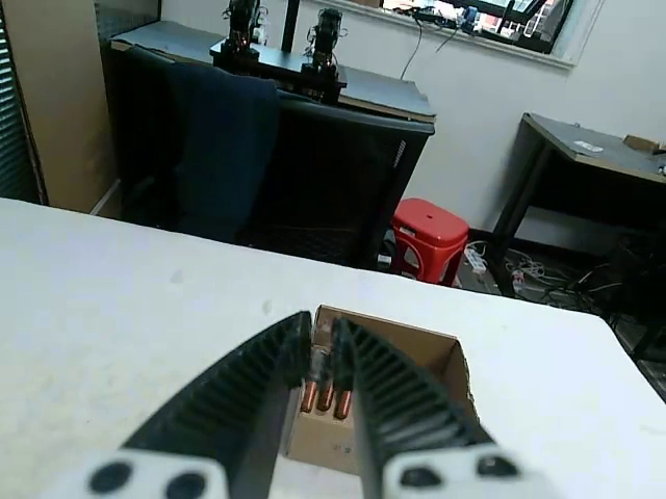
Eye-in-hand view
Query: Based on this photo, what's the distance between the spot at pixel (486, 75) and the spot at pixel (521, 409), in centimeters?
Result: 191.7 centimetres
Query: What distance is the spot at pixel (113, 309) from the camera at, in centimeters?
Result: 47.3 centimetres
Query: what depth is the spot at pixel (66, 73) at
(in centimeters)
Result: 136.3 centimetres
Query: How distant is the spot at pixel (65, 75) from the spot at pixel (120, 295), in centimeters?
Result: 117.5 centimetres
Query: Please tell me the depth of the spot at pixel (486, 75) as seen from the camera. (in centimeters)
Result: 209.6 centimetres
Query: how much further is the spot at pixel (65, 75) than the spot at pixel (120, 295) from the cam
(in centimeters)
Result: 86.7 centimetres
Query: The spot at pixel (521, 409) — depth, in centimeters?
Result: 49.0 centimetres
